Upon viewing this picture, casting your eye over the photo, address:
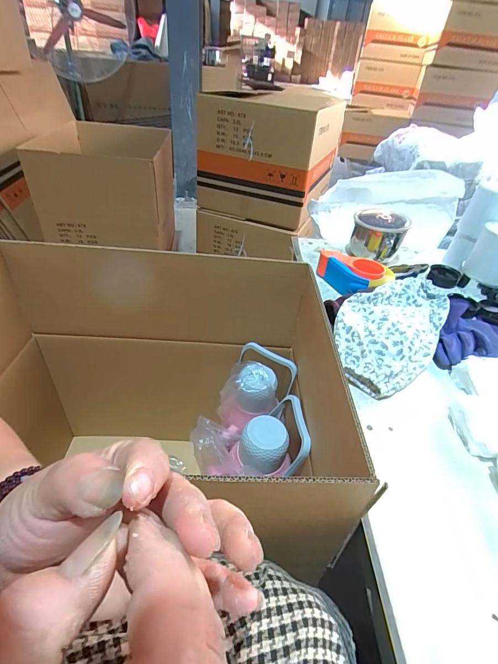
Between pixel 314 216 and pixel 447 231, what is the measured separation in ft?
1.358

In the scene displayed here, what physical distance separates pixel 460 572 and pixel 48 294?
896mm

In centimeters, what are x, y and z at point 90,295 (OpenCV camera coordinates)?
(-37.6, -8.6, 81.3)

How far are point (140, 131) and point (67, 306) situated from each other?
1.295 metres

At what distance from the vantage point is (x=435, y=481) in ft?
1.485

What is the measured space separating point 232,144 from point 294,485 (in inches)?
54.34

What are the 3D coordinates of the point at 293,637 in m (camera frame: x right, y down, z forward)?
(0.039, 0.267, 0.301)

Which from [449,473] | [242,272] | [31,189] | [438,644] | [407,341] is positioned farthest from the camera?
[31,189]

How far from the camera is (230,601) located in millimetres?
157

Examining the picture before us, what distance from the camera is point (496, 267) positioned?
803 millimetres

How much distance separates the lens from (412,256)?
1032mm

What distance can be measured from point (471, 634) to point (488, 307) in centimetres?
67.0

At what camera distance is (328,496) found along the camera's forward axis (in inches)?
14.70

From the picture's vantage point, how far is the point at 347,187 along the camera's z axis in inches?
44.87

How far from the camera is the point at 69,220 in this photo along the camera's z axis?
146.3cm

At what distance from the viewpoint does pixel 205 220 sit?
1.628 metres

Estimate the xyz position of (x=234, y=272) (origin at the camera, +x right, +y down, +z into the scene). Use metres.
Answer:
(-0.031, -0.132, 0.767)

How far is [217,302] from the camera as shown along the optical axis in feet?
2.720

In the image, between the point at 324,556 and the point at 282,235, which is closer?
the point at 324,556

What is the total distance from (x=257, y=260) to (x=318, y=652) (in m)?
0.622

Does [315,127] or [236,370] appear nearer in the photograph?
[236,370]

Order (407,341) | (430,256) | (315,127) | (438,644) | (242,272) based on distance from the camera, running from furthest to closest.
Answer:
1. (315,127)
2. (430,256)
3. (242,272)
4. (407,341)
5. (438,644)

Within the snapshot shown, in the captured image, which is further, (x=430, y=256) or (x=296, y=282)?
(x=430, y=256)
